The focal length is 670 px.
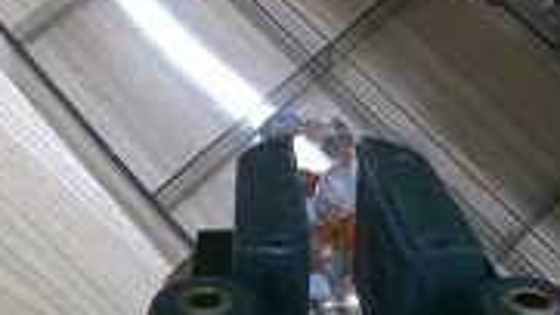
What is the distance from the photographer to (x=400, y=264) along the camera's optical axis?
0.076 meters

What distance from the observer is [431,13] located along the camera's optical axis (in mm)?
210

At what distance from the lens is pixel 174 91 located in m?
0.203

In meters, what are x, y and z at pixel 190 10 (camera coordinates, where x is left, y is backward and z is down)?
(0.028, -0.212, -0.047)

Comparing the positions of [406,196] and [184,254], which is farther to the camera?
[184,254]

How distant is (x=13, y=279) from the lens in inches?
7.26

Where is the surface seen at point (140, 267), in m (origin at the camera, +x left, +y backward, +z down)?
(0.038, -0.186, 0.030)

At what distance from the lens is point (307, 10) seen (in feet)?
0.697

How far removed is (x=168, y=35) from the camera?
0.686ft

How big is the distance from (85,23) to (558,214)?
153 mm

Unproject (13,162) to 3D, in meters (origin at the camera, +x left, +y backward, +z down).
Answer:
(0.078, -0.195, 0.001)

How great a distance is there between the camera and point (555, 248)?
18.8 cm

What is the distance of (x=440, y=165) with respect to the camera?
19.6 cm

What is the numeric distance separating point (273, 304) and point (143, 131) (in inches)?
5.20

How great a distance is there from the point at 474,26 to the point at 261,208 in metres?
0.148

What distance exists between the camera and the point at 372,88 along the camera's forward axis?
0.204m

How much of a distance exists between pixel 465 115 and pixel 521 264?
46 millimetres

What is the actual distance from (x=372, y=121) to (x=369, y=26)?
0.103 ft

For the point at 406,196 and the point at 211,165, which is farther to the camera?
the point at 211,165

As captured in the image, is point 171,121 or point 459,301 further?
point 171,121

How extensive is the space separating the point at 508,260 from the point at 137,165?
4.25 inches
